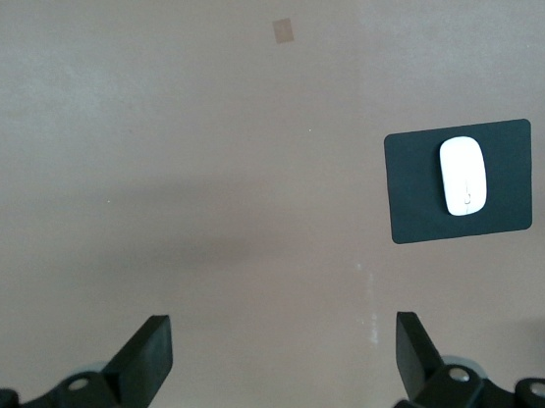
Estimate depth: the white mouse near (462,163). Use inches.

20.5in.

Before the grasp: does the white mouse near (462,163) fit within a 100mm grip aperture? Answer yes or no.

Yes.

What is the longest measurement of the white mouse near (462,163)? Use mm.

111mm.

